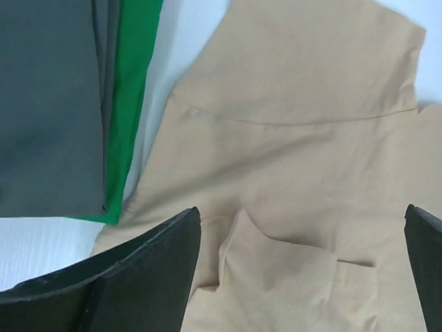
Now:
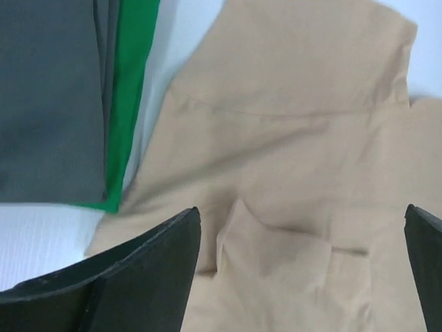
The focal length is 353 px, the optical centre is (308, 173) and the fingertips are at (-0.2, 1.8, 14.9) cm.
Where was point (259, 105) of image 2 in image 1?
[263, 113]
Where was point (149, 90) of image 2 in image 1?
[150, 100]
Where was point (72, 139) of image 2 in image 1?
[70, 150]
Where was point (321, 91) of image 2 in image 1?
[327, 98]
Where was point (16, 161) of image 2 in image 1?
[13, 173]
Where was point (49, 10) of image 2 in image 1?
[47, 21]
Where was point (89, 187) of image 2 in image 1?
[88, 198]
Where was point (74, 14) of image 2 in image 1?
[72, 23]
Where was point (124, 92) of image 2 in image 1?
[124, 100]
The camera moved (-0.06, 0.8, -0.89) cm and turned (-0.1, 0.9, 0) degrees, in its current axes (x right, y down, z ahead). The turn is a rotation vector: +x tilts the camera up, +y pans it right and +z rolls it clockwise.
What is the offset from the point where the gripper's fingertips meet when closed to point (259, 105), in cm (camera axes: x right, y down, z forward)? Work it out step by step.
Match in image 1: (263, 113)
Lens distortion: small
Without the rotation = (263, 113) rotated by (0.1, -0.9, 0) degrees = (257, 112)
Parallax in y = 112 - 105 = 7 px, too small to triangulate
Estimated depth ≈ 32.7 cm
Right of the camera = (x - centre x) · depth / focal length = (259 - 308) · 32.7 / 353 = -4.5 cm
Down from the camera = (y - centre y) · depth / focal length = (105 - 173) · 32.7 / 353 = -6.3 cm
From the fingertips = (right, down, depth) - fingertips = (-4.5, -6.3, 32.7) - (-0.2, 1.8, 14.9) = (-4.3, -8.1, 17.8) cm
If I closed now, would that point be between the fingertips? no
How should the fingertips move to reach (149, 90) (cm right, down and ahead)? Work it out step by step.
Match in image 1: (150, 100)
Lens distortion: small
Without the rotation = (150, 100) rotated by (0.1, -0.9, 0) degrees = (143, 99)
Parallax in y = 99 - 90 = 9 px, too small to triangulate
Estimated depth ≈ 30.2 cm
Right of the camera = (x - centre x) · depth / focal length = (149 - 308) · 30.2 / 353 = -13.6 cm
Down from the camera = (y - centre y) · depth / focal length = (90 - 173) · 30.2 / 353 = -7.1 cm
From the fingertips = (right, down, depth) - fingertips = (-13.6, -7.1, 30.2) - (-0.2, 1.8, 14.9) = (-13.4, -8.9, 15.3) cm
If I closed now, would that point be between the fingertips? no
